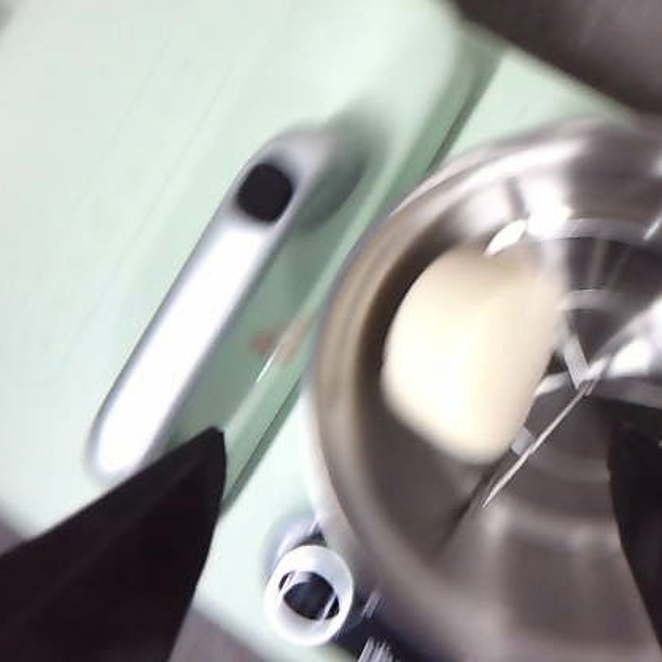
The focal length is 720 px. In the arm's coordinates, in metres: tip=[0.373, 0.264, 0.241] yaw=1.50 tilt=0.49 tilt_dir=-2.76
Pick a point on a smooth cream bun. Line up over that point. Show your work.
Smooth cream bun: pixel (468, 352)
Going straight down, the gripper lands at: (482, 401)
Error right in the picture ≈ -0.003 m
Error up in the picture ≈ 0.015 m
Picture right, in the arm's axes = (cos(yaw), sin(yaw)) = (cos(1.50), sin(1.50)) = (0.071, 0.997)
Picture up, in the arm's axes = (-sin(yaw), cos(yaw)) = (-0.997, 0.071)
Move = error right × picture right + error up × picture up = -0.003 × (0.071, 0.997) + 0.015 × (-0.997, 0.071) = (-0.015, -0.002) m
Goal = tip + move = (0.373, 0.264) + (-0.015, -0.002) = (0.358, 0.262) m
Length of the move = √((-0.015)² + (-0.002)²) = 0.015 m
Lined up before the move (within 0.02 m)? 0.015 < 0.02, so yes
